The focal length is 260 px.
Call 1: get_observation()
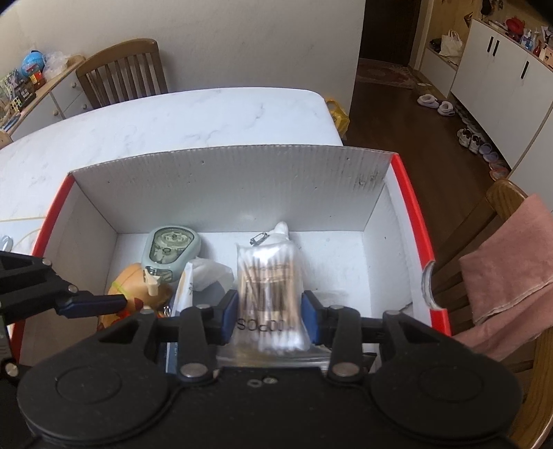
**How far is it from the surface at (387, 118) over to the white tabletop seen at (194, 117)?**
171.9 cm

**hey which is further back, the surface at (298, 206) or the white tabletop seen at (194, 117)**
the white tabletop seen at (194, 117)

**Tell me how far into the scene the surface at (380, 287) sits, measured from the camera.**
20.1 cm

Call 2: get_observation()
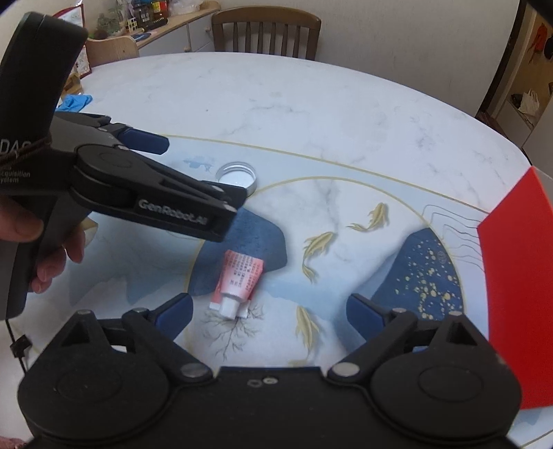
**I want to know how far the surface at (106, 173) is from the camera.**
8.8 cm

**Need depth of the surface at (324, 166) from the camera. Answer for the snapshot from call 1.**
18.5 cm

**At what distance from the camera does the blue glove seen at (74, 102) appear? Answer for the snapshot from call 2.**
36.3 cm

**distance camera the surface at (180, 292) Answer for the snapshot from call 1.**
15.4 cm

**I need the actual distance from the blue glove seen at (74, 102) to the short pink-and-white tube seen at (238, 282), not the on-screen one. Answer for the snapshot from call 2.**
53.3 cm

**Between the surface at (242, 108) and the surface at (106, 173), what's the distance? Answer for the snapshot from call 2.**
28.1 cm

